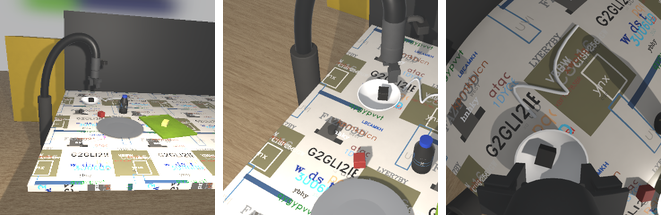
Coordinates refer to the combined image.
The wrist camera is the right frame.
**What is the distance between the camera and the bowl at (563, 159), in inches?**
The camera is 9.7 in from the bowl at (563, 159).

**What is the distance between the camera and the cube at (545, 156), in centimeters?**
Estimated at 21.5 cm.

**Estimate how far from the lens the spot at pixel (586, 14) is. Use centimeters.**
Somewhere near 25.1 cm.

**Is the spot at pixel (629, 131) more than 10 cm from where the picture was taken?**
Yes.

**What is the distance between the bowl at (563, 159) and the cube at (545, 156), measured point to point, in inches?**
I get 1.8 in.

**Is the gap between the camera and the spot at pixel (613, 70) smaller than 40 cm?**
Yes.

